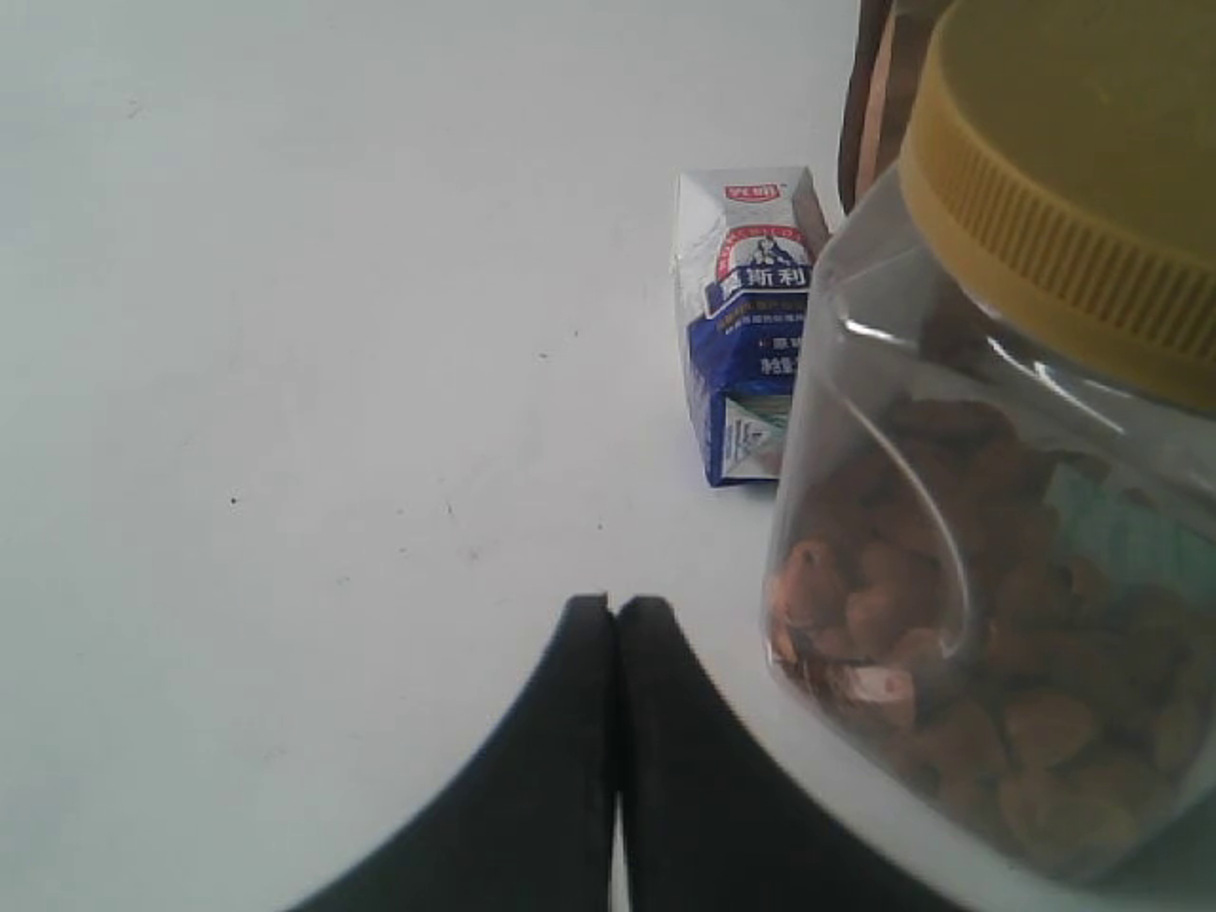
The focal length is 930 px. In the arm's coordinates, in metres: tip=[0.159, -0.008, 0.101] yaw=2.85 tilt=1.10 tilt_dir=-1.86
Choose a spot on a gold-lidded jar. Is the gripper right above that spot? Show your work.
Gold-lidded jar: at (988, 569)
Where the gripper would land: (613, 907)
Error right in the picture ~ 0.059 m
Error up in the picture ~ 0.024 m
Picture right, in the arm's axes = (cos(yaw), sin(yaw)) = (cos(2.85), sin(2.85)) = (-0.958, 0.287)
Picture up, in the arm's axes = (-sin(yaw), cos(yaw)) = (-0.287, -0.958)
Move = error right * picture right + error up * picture up = 0.059 * (-0.958, 0.287) + 0.024 * (-0.287, -0.958) = (-0.063, -0.006) m
Target = tip + move = (0.159, -0.008) + (-0.063, -0.006) = (0.096, -0.014) m
Length of the move = sqrt((-0.063)**2 + (-0.006)**2) = 0.063 m
Lined up (within 0.02 m)? 0.063 >= 0.02, so no
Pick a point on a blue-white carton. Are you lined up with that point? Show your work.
Blue-white carton: at (747, 323)
Where the gripper would land: (613, 907)
Error right in the picture ~ 0.037 m
Error up in the picture ~ 0.130 m
Picture right, in the arm's axes = (cos(yaw), sin(yaw)) = (cos(2.85), sin(2.85)) = (-0.958, 0.287)
Picture up, in the arm's axes = (-sin(yaw), cos(yaw)) = (-0.287, -0.958)
Move = error right * picture right + error up * picture up = 0.037 * (-0.958, 0.287) + 0.130 * (-0.287, -0.958) = (-0.073, -0.114) m
Target = tip + move = (0.159, -0.008) + (-0.073, -0.114) = (0.086, -0.122) m
Length of the move = sqrt((-0.073)**2 + (-0.114)**2) = 0.135 m
Lined up (within 0.02 m)? 0.135 >= 0.02, so no
